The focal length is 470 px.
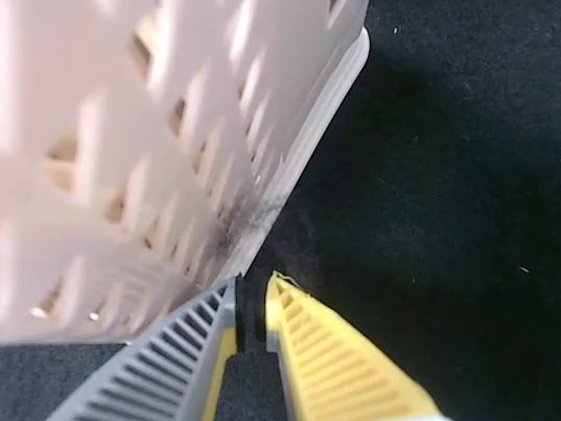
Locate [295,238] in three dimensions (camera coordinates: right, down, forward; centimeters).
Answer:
(0.5, 1.0, 16.5)

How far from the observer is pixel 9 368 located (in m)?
0.154

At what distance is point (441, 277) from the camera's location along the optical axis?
0.524 ft

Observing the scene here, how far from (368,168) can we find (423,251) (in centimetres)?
3.5

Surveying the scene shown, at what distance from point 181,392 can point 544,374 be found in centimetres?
12.0

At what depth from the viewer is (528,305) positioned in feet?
0.514

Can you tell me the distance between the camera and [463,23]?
0.186 meters

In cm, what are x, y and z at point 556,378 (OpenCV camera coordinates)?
(8.6, 5.2, 15.0)

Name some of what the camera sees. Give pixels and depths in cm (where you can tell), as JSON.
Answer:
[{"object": "lattice basket", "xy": [99, 181]}, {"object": "black cloth", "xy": [465, 181], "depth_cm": 16.8}]

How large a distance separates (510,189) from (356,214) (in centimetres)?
5.3

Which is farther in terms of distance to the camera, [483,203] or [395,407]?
[483,203]

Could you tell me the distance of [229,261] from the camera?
0.530 ft

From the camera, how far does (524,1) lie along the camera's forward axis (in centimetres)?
18.8

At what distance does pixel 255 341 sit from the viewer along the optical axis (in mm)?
155

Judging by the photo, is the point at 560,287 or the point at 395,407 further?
the point at 560,287

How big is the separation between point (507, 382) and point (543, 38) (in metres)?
0.126

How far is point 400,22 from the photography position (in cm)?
18.7
